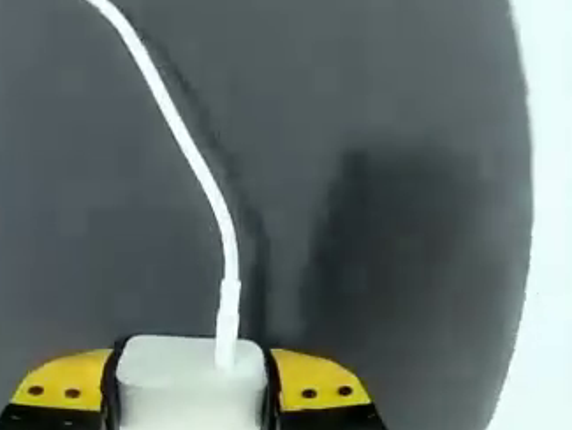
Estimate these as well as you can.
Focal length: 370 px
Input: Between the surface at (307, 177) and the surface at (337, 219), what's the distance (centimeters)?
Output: 2.0 centimeters
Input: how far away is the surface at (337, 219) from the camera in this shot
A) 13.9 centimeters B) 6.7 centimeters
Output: A
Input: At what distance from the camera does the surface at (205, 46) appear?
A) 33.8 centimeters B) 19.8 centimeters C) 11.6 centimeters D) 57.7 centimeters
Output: C
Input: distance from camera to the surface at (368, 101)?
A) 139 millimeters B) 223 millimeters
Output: A
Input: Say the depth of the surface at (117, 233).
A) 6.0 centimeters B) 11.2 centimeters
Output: B
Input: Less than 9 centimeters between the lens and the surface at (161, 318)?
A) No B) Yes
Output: A
